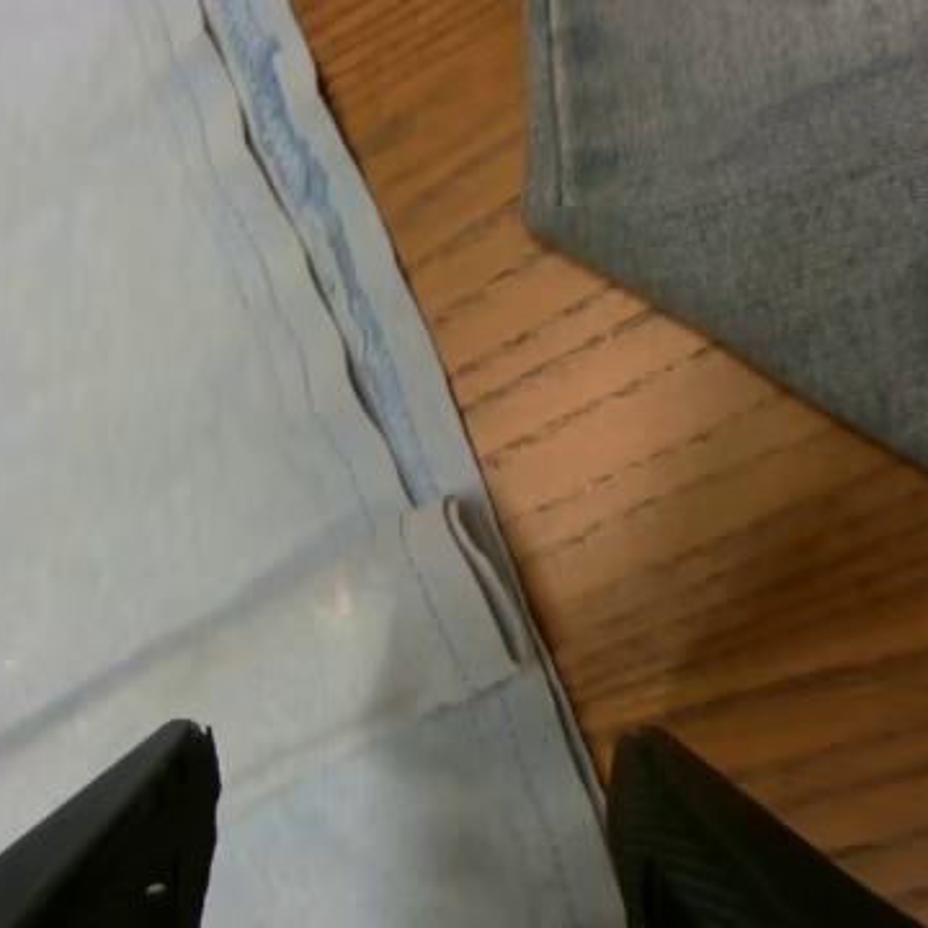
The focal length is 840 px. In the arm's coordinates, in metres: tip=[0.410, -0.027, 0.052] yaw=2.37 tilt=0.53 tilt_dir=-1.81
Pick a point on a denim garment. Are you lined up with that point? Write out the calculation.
Denim garment: at (882, 210)
Where the gripper would land: (503, 658)
Offset right in the picture ≈ 0.058 m
Offset up in the picture ≈ 0.072 m
Picture right, in the arm's axes = (cos(yaw), sin(yaw)) = (cos(2.37), sin(2.37)) = (-0.717, 0.697)
Picture up, in the arm's axes = (-sin(yaw), cos(yaw)) = (-0.697, -0.717)
Move = offset right · picture right + offset up · picture up = 0.058 · (-0.717, 0.697) + 0.072 · (-0.697, -0.717) = (-0.092, -0.011) m
Target = tip + move = (0.410, -0.027) + (-0.092, -0.011) = (0.318, -0.038) m
Distance to move = √((-0.092)² + (-0.011)²) = 0.093 m
Lined up (within 0.02 m)? 0.093 ≥ 0.02, so no
